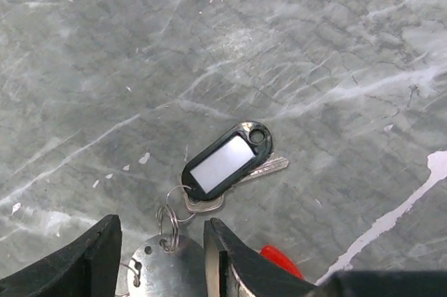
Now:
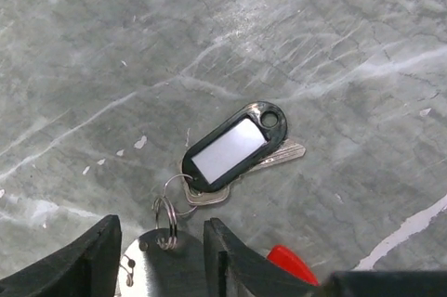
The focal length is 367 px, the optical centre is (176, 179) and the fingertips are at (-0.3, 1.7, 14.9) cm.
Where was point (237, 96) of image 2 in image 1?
[228, 116]
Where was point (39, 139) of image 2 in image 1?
[52, 157]
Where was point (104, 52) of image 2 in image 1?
[111, 79]
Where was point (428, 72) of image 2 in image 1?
[390, 94]
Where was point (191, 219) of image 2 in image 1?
[191, 224]
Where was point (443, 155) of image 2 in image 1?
[405, 164]
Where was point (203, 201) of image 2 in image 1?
[200, 209]
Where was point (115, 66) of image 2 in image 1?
[121, 91]
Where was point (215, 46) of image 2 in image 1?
[208, 74]
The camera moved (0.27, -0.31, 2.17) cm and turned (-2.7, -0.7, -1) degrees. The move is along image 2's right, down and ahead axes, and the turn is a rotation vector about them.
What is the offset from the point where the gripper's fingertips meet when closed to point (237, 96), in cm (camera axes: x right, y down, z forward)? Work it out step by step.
In image 1: (228, 116)
Lens distortion: small
Corrected for the turn = (228, 116) rotated by (2.7, 0.7, 1) degrees = (234, 99)
Parallax in x = 234 - 237 = -3 px, too small to triangulate
Depth ~ 15.7 cm
Right of the camera = (x - centre x) * depth / focal length = (237 - 176) * 15.7 / 367 = 2.6 cm
Down from the camera = (y - centre y) * depth / focal length = (96 - 179) * 15.7 / 367 = -3.6 cm
From the fingertips = (right, down, depth) - fingertips = (2.6, -3.6, 15.7) - (-0.3, 1.7, 14.9) = (2.9, -5.3, 0.8) cm
Would closing now pinch that exact spot? no
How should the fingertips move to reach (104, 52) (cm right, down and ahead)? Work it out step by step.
In image 1: (111, 79)
Lens distortion: small
Corrected for the turn = (111, 79) rotated by (2.7, 0.7, 1) degrees = (117, 59)
Parallax in x = 117 - 104 = 13 px
Pixels from centre = 117 - 176 = -59 px
Depth = (focal length * move right - pixels from centre * move ahead) / parallax = (367 * 0.27 - (-59) * 2.17) / 13 = (99.09 - (-128.03)) / 13 = 227.12 / 13 = 17.5 cm
Right of the camera = (x - centre x) * depth / focal length = (104 - 176) * 17.5 / 367 = -3.4 cm
Down from the camera = (y - centre y) * depth / focal length = (52 - 179) * 17.5 / 367 = -6.1 cm
From the fingertips = (right, down, depth) - fingertips = (-3.4, -6.1, 17.5) - (-0.3, 1.7, 14.9) = (-3.1, -7.8, 2.6) cm
Would closing now pinch that exact spot? no
